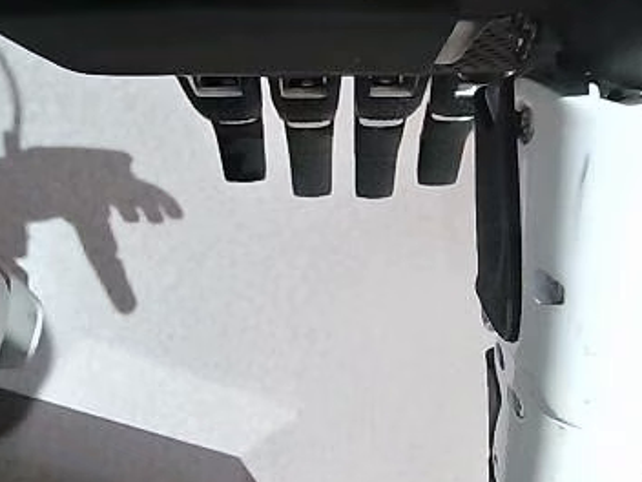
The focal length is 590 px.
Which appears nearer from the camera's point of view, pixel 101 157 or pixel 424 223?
pixel 101 157

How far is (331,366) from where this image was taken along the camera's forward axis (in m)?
0.752

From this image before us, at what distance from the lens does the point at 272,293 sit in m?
0.708

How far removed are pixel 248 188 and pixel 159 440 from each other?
0.285 m

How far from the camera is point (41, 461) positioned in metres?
0.450

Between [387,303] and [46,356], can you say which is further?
[387,303]

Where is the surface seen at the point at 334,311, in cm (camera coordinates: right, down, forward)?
(1.8, 8.9, 75.8)

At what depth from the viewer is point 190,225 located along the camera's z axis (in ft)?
2.141

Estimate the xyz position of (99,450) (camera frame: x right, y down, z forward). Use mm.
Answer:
(-188, 177, 517)

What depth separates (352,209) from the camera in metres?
0.776

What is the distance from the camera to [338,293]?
2.494 ft

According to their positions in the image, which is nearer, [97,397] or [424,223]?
[97,397]

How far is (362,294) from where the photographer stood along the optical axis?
781 millimetres

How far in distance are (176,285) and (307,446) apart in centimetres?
26.1

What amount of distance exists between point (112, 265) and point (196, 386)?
15.8cm

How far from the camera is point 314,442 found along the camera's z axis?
735mm

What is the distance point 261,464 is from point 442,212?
425mm

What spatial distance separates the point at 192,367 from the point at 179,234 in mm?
145

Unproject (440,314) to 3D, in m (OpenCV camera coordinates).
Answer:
(0.175, 0.108, 0.861)

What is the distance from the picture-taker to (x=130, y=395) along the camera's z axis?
24.19 inches

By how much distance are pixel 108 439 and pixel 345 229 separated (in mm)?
369
